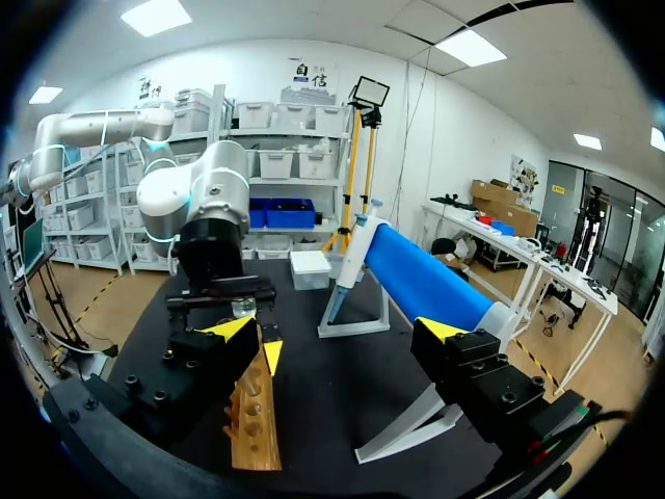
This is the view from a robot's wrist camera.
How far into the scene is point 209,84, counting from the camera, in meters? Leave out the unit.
1.622

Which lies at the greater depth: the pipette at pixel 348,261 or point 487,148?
point 487,148

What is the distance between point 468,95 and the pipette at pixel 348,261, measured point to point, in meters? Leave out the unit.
3.555

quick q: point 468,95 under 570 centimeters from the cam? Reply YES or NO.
YES

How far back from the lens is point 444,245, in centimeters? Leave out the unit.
174.2

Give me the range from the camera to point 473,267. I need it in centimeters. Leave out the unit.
267.1

